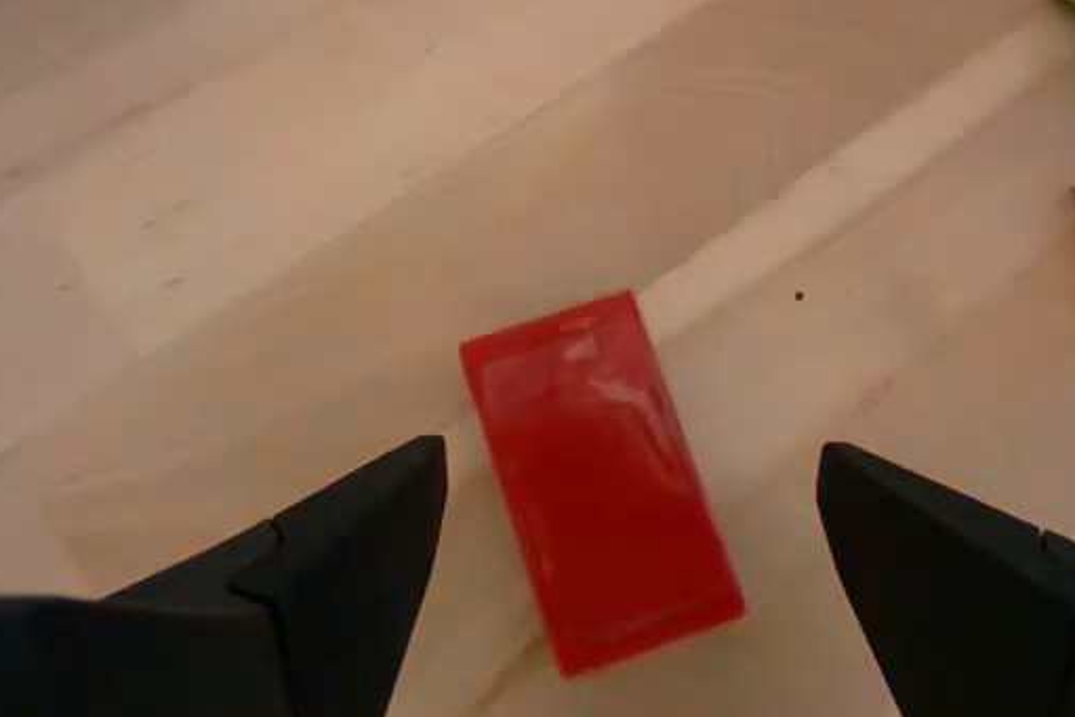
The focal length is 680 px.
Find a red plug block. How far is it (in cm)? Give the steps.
Pixel: (636, 587)
Opposite edges: (549, 315), (654, 646)
Apparent size = √((654 − 549)² + (646 − 315)²) = 347 px
Physical size ≈ 6.0 cm
Distance from the camera = focal length × physical size / apparent size = 680 × 6.0 / 347 = 11.8 cm
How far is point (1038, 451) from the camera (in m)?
0.14
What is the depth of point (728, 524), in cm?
13.4
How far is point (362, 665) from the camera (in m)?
0.08
